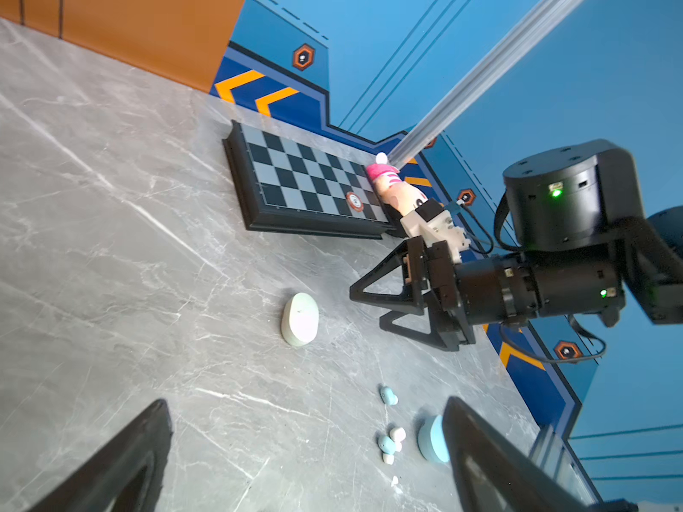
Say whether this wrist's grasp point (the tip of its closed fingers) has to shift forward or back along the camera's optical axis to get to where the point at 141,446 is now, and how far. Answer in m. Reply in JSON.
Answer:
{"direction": "back", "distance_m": 0.024}

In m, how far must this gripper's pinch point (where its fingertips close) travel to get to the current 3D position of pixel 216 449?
0.199

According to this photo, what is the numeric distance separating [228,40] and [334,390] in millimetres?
507

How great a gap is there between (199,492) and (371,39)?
678 mm

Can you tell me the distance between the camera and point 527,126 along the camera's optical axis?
72.4cm

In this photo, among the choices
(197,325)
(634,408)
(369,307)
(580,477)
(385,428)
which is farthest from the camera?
(580,477)

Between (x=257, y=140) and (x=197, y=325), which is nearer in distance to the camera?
(x=197, y=325)

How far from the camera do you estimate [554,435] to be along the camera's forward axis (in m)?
0.691

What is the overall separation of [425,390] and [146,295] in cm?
41.1

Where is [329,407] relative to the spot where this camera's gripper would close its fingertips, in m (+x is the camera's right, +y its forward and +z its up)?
(-0.004, 0.238, -0.113)

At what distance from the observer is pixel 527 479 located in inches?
2.72

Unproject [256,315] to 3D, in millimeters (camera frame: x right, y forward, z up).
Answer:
(-100, 321, -64)

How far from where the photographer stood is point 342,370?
14.57 inches

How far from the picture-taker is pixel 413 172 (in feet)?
2.965

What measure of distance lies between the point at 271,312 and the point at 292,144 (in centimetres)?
28.3

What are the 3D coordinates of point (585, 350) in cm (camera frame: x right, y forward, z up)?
(50.0, 66.9, -18.4)

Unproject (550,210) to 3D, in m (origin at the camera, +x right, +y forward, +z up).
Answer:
(0.149, 0.228, 0.031)

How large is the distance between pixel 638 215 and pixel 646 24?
25.56 inches

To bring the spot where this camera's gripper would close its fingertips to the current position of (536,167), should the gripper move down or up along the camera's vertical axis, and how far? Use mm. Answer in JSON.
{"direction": "up", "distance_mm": 112}

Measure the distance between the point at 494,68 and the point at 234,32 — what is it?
62.4 centimetres

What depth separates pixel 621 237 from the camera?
230 millimetres

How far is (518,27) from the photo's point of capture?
27.44 inches

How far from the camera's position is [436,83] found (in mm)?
745

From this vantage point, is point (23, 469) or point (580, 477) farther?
point (580, 477)

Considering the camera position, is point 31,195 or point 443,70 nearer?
point 31,195

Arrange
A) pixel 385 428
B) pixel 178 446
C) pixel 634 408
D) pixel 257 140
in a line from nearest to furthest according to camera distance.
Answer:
pixel 178 446 < pixel 385 428 < pixel 257 140 < pixel 634 408

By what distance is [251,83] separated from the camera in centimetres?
51.0
